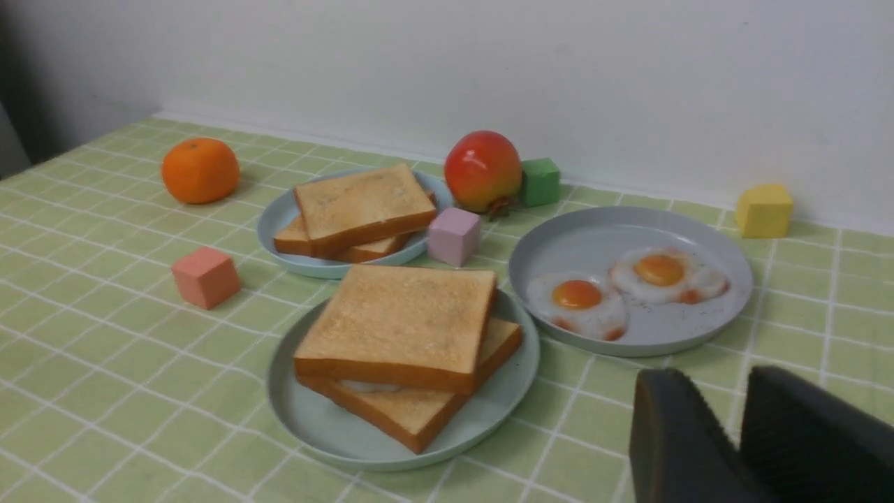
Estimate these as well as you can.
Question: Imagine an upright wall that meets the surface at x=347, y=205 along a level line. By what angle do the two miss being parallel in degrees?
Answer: roughly 86 deg

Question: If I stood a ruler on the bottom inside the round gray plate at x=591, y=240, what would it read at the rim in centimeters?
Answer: roughly 1.5 cm

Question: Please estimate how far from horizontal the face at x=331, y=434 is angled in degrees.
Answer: roughly 5 deg

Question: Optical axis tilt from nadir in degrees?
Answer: roughly 57 deg

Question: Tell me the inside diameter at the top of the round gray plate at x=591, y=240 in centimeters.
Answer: roughly 18.0 cm

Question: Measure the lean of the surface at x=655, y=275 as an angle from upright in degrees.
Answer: roughly 82 deg

